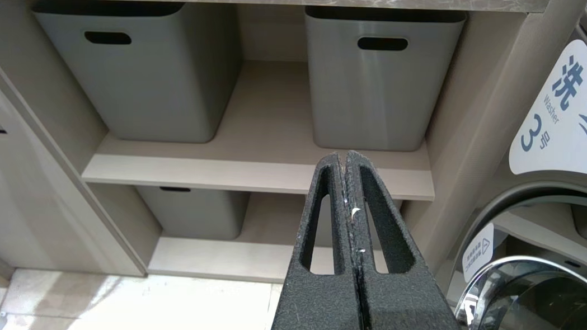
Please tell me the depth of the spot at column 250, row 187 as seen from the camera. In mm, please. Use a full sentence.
In this image, the depth of the spot at column 250, row 187 is roughly 734 mm.
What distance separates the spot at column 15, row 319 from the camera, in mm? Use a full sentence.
Looking through the camera, the spot at column 15, row 319 is about 1004 mm away.
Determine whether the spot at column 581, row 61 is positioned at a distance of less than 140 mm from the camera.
No.
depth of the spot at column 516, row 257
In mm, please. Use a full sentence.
Looking through the camera, the spot at column 516, row 257 is about 403 mm away.
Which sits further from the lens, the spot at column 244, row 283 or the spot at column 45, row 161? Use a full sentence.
Between the spot at column 244, row 283 and the spot at column 45, row 161, the one that lies farther from the camera is the spot at column 244, row 283.
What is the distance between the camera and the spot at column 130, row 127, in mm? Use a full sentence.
The camera's distance to the spot at column 130, row 127 comes out to 784 mm.
